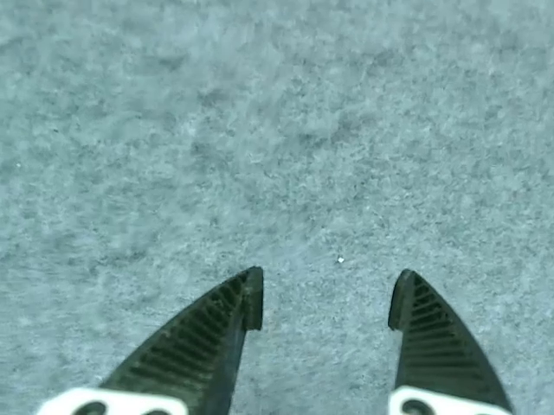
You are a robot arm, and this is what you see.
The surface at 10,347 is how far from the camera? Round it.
15 cm
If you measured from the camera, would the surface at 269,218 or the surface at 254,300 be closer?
The surface at 254,300
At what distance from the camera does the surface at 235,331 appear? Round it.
10 cm
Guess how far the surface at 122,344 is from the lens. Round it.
15 cm
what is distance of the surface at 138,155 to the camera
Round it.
15 cm
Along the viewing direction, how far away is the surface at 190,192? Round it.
15 cm
